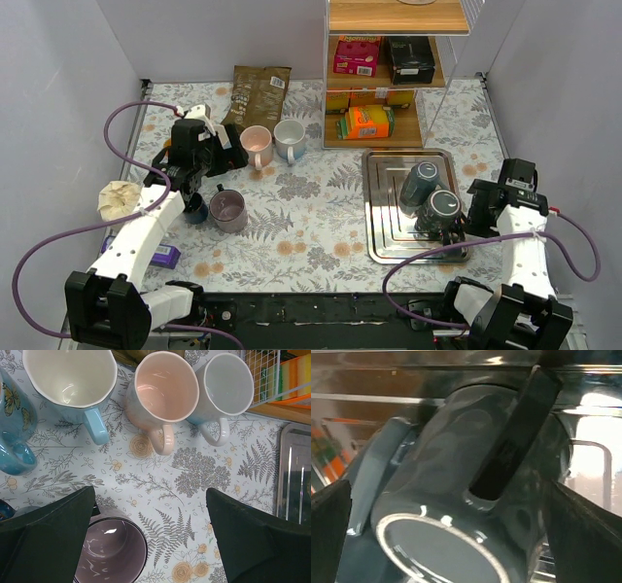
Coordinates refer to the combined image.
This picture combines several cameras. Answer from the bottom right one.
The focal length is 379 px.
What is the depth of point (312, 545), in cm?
10.9
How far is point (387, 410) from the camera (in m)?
0.26
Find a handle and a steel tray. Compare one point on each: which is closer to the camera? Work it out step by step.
Handle: pixel (512, 432), depth ≈ 15.3 cm
Steel tray: pixel (430, 361), depth ≈ 20.5 cm
Comparison: 15.3 < 20.5
Closer: handle
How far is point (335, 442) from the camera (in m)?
0.32
